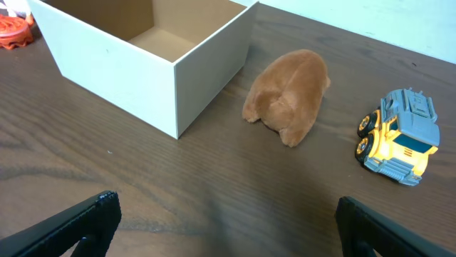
Does the toy truck appear somewhere other than left of the photo's centre?
Answer: yes
If a tape measure were stretched from the toy truck to the plush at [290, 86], which way would it unroll in the image, left or right?
Answer: left
